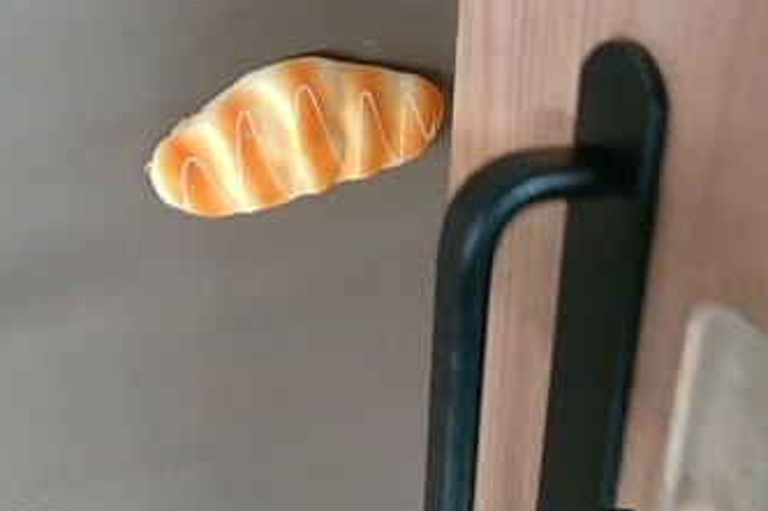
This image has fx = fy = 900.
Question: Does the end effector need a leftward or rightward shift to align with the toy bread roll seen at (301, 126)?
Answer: For the toy bread roll seen at (301, 126), it's left.

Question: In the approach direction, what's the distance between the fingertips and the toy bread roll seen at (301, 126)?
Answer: It's 23.3 cm.

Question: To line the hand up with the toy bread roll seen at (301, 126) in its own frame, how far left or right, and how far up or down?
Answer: To center the toy bread roll seen at (301, 126) on the tool axis, the gripper moves 2.4 cm to the left and 4.5 cm up.

